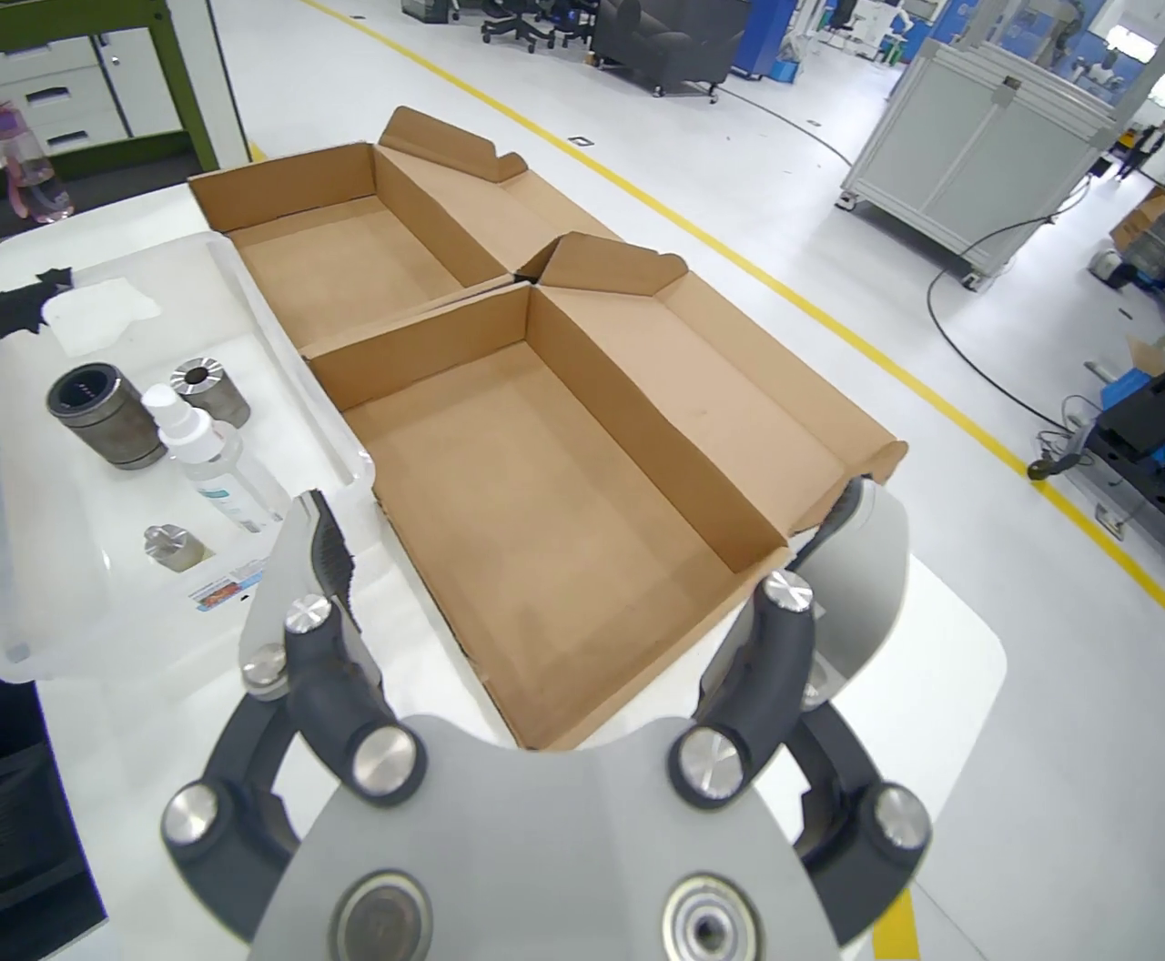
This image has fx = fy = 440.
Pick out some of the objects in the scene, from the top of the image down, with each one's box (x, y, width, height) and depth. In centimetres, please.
1. brown cardboard box: [190, 107, 424, 240]; 52.0 cm
2. brown cardboard box: [303, 234, 603, 514]; 39.6 cm
3. metal cylinder: [169, 357, 82, 72]; 32.6 cm
4. small metal part: [144, 524, 70, 48]; 26.5 cm
5. small metal part: [241, 642, 46, 49]; 8.0 cm
6. small metal part: [352, 725, 65, 72]; 5.5 cm
7. small metal part: [678, 726, 66, 75]; 5.6 cm
8. small metal part: [163, 783, 55, 63]; 6.1 cm
9. small metal part: [874, 784, 57, 67]; 6.2 cm

